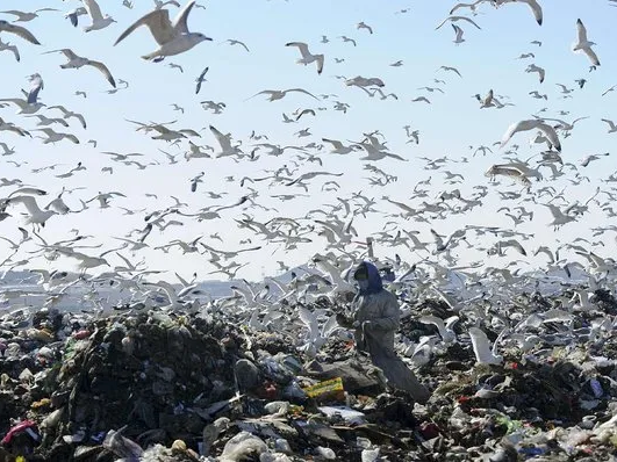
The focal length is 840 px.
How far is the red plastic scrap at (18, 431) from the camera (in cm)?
628.9
